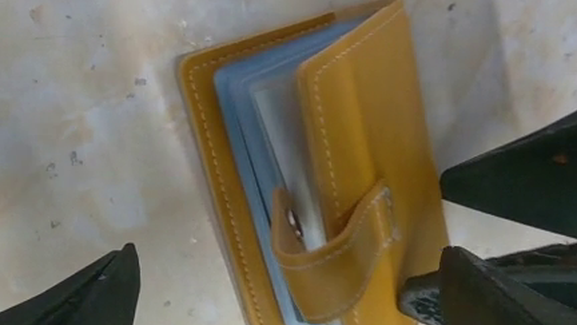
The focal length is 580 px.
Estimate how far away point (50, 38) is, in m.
0.152
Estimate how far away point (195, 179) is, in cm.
18.0
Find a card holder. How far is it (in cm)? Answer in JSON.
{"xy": [358, 80], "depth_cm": 15.7}
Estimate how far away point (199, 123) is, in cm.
17.5
